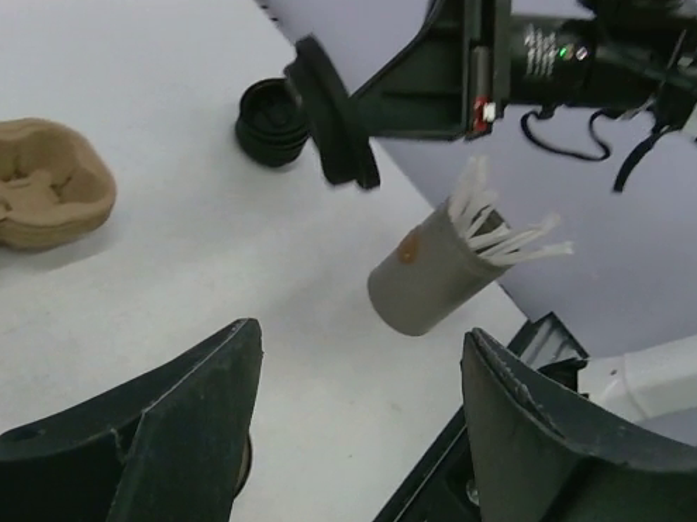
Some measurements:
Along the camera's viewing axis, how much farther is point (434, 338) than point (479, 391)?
about 0.584 metres
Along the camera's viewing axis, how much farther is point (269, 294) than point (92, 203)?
about 0.112 metres
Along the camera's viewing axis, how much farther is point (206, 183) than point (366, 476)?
about 0.104 metres
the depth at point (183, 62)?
about 0.738 metres
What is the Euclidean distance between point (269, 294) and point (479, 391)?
about 0.493 metres
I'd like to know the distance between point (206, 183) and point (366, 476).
about 0.362 metres
